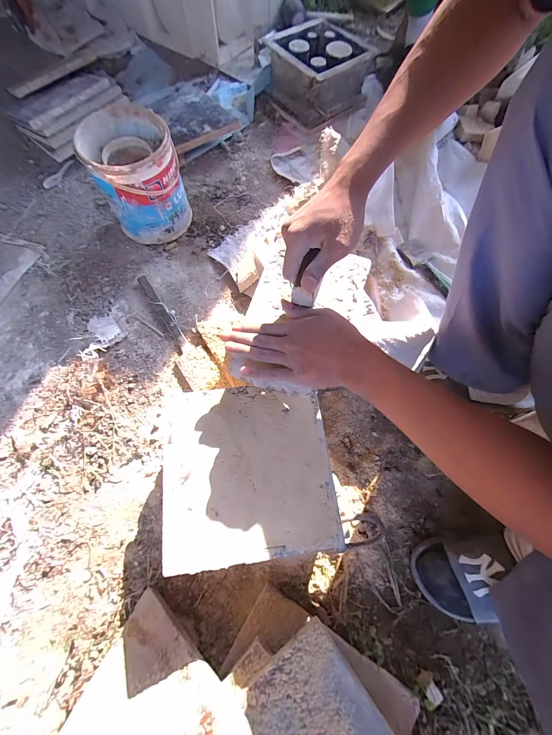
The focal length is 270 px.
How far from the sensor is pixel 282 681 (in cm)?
34.5

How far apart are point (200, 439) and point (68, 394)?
1.063ft

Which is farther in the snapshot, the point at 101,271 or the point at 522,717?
the point at 101,271

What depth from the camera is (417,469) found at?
0.504m

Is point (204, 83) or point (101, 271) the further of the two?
point (204, 83)

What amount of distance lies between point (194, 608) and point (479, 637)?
442 millimetres

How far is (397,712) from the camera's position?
0.364m

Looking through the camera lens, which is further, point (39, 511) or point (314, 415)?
point (39, 511)

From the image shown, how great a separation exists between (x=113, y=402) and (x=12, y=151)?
2.650ft

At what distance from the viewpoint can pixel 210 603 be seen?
43.0cm

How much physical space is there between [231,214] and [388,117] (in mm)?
516

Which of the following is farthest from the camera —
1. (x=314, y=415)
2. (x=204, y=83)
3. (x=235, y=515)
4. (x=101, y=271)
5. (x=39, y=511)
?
(x=204, y=83)

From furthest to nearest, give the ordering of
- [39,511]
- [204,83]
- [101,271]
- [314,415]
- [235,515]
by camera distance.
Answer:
[204,83] > [101,271] > [39,511] > [314,415] > [235,515]

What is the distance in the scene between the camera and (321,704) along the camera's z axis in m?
0.337

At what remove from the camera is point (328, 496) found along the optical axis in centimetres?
36.5

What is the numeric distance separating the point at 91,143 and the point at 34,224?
29.4 centimetres

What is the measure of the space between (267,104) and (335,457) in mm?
1065

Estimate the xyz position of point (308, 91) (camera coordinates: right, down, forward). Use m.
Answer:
(0.091, -0.775, 0.767)

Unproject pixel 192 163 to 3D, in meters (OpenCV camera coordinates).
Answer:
(-0.232, -0.568, 0.759)

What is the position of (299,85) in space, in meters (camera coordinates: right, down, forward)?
(0.065, -0.765, 0.739)

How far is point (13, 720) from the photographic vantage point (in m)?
0.378

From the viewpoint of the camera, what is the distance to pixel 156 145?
0.603 meters

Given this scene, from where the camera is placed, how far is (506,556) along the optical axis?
1.280 ft
